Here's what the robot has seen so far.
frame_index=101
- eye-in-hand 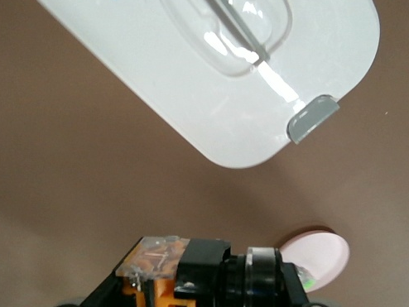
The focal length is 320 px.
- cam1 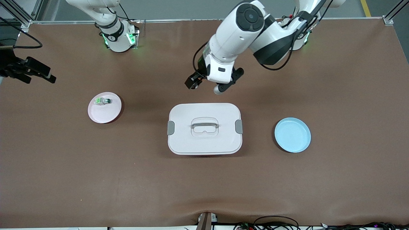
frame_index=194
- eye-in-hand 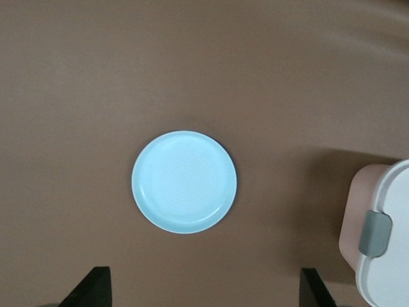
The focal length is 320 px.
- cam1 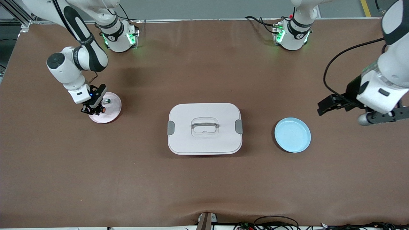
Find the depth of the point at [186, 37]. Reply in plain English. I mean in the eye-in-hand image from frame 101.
The depth is 301 mm.
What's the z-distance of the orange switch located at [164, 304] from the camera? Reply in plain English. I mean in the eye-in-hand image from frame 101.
It's about 124 mm away.
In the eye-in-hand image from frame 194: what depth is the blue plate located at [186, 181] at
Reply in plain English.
Depth: 590 mm.
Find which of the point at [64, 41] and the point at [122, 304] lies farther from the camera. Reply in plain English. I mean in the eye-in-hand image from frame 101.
My answer is the point at [64, 41].
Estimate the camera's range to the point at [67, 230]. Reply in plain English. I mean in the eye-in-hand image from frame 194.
It's about 603 mm away.
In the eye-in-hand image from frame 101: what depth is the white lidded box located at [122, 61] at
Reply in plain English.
The camera is 302 mm from the white lidded box located at [122, 61].
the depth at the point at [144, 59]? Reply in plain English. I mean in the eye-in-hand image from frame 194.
Somewhere near 578 mm.
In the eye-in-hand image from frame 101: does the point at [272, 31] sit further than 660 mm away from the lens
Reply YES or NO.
NO.
